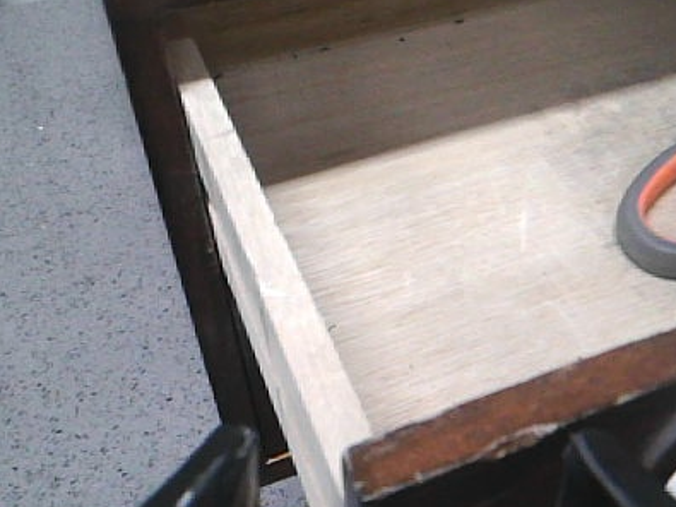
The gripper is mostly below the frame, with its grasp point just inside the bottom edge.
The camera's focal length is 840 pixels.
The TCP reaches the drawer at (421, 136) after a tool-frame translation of 7 millimetres to the right, 8 millimetres up and 180 millimetres forward.
